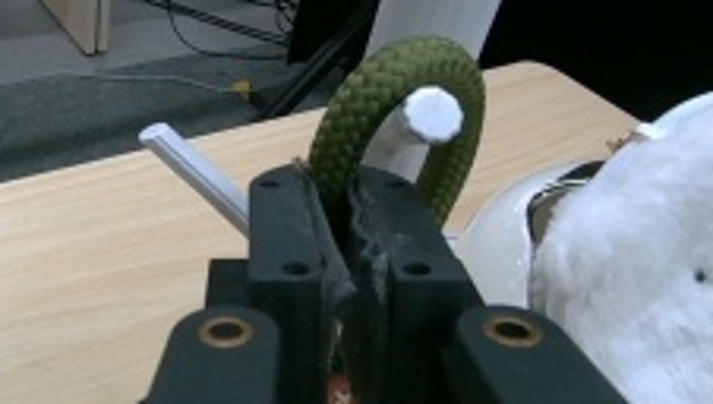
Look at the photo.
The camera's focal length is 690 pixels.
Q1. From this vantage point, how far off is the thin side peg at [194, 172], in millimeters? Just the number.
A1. 153

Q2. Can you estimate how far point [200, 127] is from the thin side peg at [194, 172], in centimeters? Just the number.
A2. 142.8

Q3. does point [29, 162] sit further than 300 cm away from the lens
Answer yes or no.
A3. No

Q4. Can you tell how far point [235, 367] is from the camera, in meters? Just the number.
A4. 0.065

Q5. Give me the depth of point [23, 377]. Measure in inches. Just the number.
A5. 10.8

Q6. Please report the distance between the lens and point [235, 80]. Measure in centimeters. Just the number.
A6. 171.9

